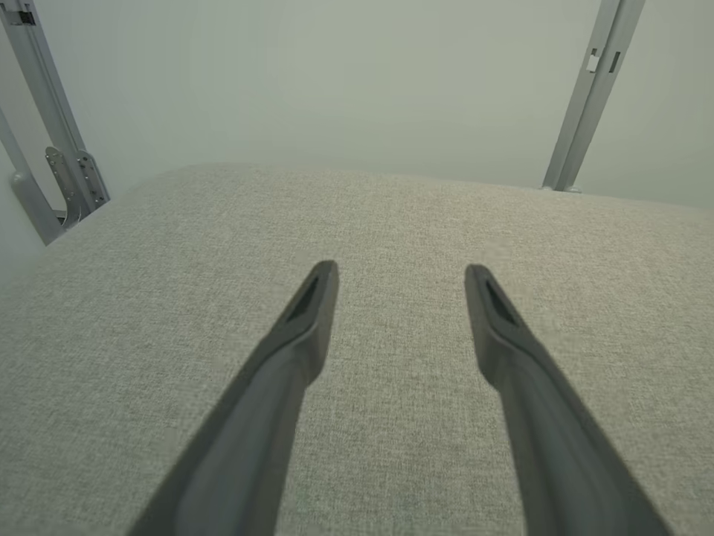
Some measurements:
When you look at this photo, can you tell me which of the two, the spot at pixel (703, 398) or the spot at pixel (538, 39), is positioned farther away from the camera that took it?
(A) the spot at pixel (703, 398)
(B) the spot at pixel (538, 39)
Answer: (B) the spot at pixel (538, 39)
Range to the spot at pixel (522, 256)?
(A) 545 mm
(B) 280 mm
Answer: (B) 280 mm
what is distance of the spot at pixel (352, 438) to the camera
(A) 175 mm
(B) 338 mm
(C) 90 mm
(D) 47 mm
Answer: (A) 175 mm
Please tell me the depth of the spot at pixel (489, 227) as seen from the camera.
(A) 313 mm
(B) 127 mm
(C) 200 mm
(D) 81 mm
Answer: (A) 313 mm
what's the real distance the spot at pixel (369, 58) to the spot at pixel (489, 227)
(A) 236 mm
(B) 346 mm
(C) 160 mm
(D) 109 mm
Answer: (B) 346 mm
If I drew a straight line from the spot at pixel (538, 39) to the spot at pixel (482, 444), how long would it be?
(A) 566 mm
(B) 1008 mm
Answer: (A) 566 mm
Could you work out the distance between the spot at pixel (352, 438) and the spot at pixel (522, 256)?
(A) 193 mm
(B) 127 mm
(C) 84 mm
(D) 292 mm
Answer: (A) 193 mm
